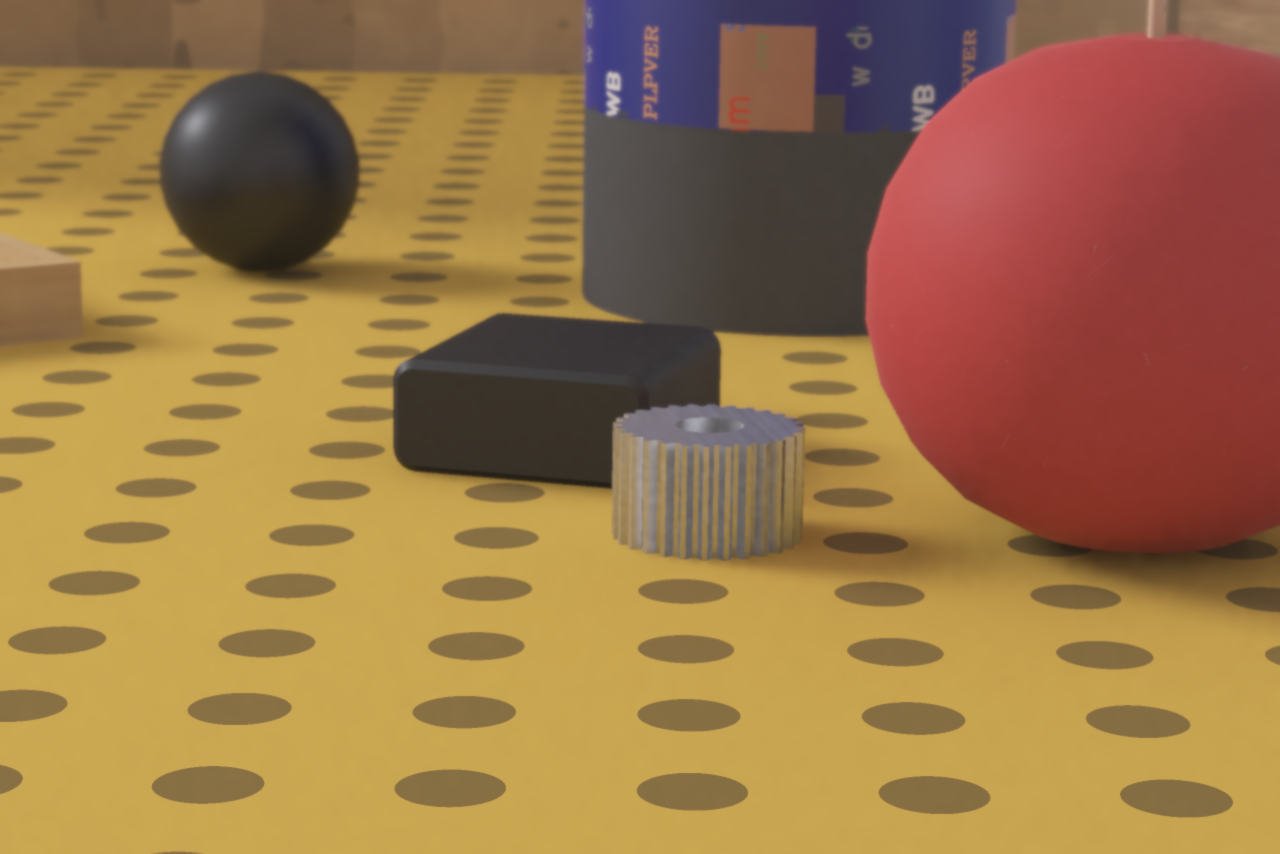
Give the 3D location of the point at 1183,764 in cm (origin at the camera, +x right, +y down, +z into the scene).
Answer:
(6.2, 3.9, 34.7)

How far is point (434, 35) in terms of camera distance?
3.395ft

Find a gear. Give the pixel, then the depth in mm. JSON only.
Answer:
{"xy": [708, 482], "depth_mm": 427}

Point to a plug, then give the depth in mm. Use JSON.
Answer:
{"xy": [543, 394], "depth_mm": 469}

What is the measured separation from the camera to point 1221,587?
420 mm

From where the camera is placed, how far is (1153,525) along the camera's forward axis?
1.366ft

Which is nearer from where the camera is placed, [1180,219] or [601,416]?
[1180,219]

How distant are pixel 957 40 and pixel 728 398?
0.10 meters

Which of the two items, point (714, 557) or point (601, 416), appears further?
point (601, 416)

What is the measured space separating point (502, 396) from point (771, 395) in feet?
0.27

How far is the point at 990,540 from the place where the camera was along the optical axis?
1.454ft

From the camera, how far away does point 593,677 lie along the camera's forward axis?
0.38 m

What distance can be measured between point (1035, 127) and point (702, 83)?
0.595 ft

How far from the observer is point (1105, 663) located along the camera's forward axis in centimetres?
38.5

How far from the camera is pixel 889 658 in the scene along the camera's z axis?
0.39 metres

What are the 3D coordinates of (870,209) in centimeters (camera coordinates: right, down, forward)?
(4.5, -4.2, 58.7)

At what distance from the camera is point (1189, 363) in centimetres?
39.9

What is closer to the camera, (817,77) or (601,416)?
(601,416)

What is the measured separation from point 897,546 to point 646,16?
183mm
